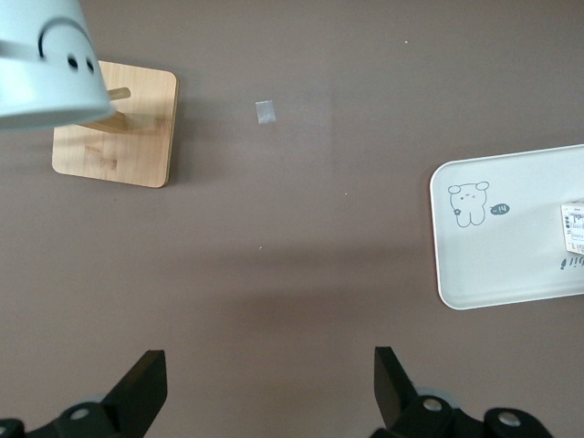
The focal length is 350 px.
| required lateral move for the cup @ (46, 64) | left |
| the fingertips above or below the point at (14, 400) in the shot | above |
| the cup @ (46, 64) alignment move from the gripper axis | left 14.6 cm, up 15.6 cm |
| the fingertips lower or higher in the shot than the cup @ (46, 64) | lower |
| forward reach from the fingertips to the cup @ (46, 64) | 7.0 cm |
